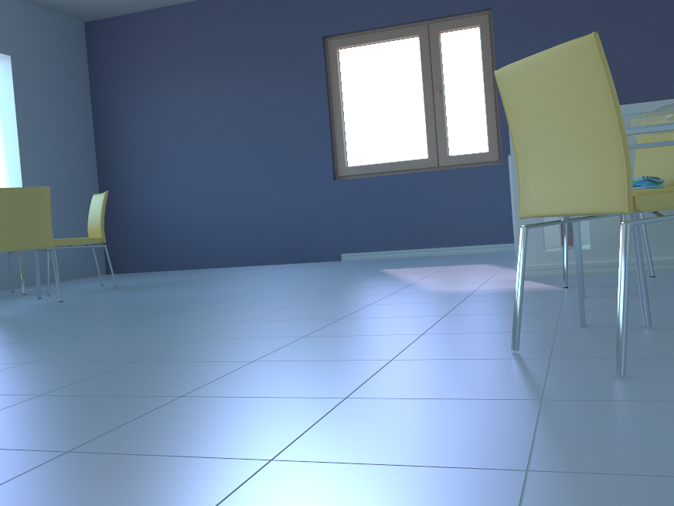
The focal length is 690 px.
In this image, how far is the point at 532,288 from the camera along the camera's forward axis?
295 centimetres

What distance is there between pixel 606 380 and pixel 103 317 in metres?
2.44

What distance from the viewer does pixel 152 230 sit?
6701 millimetres

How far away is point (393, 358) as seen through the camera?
1760 millimetres

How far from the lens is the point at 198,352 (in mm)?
2081

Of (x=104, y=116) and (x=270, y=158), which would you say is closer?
(x=270, y=158)

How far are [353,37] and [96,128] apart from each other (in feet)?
9.07

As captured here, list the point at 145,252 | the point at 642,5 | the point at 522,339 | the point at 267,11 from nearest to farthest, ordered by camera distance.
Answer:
1. the point at 522,339
2. the point at 642,5
3. the point at 267,11
4. the point at 145,252

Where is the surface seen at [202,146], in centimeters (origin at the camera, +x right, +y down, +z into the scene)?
(-126, -100, 645)

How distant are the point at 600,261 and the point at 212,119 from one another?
4.16m

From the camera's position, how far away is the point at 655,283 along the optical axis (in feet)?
9.18

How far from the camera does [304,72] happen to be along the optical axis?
19.9ft

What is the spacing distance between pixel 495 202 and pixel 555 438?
4.66 meters

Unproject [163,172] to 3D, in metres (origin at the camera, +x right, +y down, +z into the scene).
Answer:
(-1.66, -0.77, 6.61)

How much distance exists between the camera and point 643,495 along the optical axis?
0.83 meters

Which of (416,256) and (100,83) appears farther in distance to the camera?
(100,83)

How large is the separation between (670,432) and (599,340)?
0.75m

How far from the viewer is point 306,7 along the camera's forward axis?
600 cm

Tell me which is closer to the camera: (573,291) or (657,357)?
(657,357)

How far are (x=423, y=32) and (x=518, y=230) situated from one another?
9.55 feet

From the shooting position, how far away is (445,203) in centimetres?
571

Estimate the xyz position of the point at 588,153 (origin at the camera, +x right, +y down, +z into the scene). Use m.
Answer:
(0.54, -0.21, 1.44)

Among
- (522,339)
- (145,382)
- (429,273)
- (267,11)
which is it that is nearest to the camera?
(145,382)
